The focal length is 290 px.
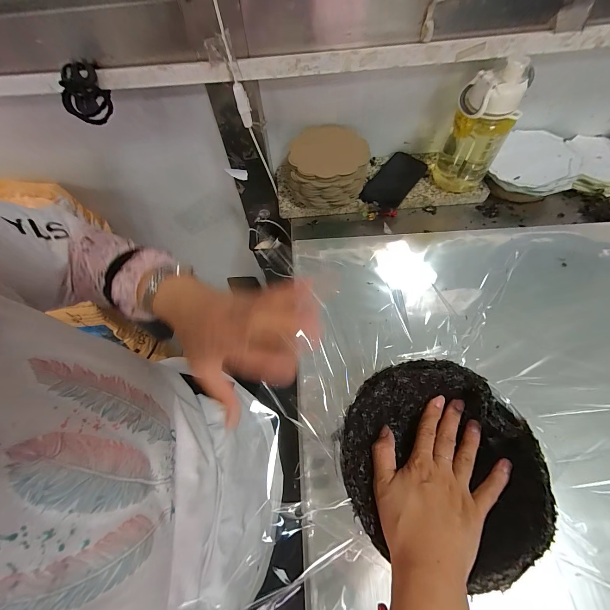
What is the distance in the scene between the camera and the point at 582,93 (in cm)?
51.7

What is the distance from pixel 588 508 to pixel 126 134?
32.07 inches

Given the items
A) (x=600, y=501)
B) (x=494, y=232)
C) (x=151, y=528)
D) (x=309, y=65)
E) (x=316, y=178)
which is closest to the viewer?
(x=151, y=528)

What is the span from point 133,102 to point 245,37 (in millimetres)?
220

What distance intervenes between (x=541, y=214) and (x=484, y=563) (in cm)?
59.2

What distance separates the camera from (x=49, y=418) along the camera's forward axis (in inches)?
7.41

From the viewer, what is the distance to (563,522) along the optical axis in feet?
0.88

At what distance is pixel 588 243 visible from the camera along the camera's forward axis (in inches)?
19.62

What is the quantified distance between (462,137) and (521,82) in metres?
0.10

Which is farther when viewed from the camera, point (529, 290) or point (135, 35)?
point (529, 290)

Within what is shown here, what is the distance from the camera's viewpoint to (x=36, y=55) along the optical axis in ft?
1.27

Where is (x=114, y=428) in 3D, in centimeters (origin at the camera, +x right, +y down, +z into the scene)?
(-14.4, 9.3, 21.7)

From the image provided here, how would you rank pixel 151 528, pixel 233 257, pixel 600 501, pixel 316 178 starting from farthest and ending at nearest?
1. pixel 233 257
2. pixel 316 178
3. pixel 600 501
4. pixel 151 528

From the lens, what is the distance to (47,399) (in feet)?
0.63

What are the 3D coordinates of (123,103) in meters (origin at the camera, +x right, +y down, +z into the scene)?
(-0.302, -0.335, 0.478)

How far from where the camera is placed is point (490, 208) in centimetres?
57.1

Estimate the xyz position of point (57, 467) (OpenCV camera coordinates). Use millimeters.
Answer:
(-151, 99, 176)

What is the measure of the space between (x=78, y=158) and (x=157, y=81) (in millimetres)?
285

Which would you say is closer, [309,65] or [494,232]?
[309,65]

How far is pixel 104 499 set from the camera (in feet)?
0.62

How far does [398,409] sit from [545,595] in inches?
10.84

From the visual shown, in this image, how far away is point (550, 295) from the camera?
50.0cm

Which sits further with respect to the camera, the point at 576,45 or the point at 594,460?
the point at 576,45
